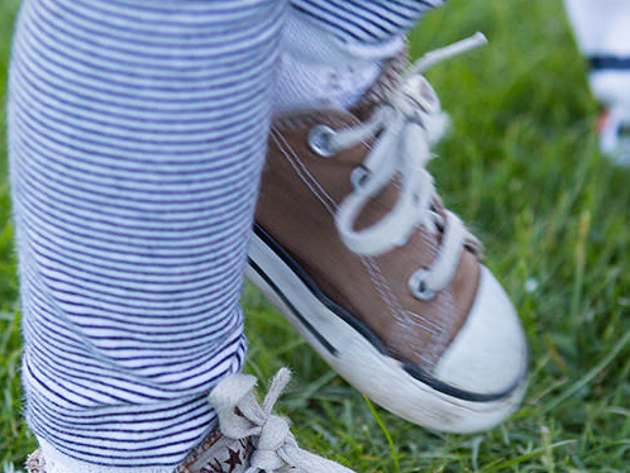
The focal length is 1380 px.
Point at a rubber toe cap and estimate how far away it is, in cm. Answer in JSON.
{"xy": [485, 345], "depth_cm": 44.7}
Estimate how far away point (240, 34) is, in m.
0.33
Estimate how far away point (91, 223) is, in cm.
34.4
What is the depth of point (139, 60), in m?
0.33
